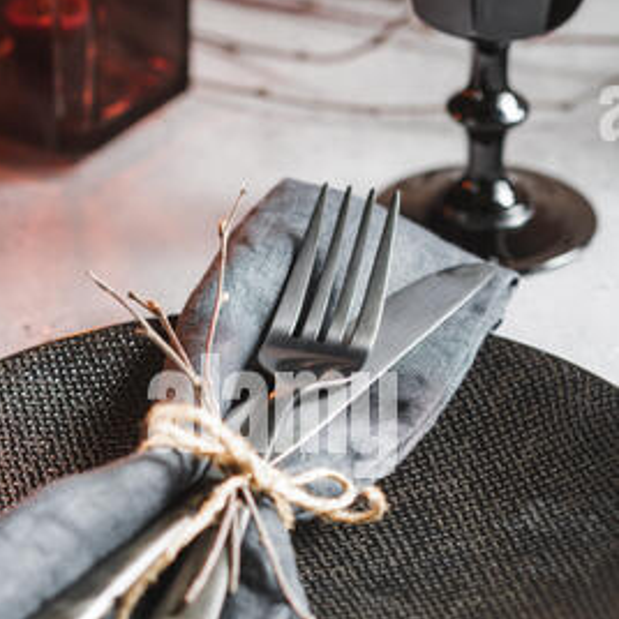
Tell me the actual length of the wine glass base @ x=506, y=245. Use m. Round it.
0.08 meters

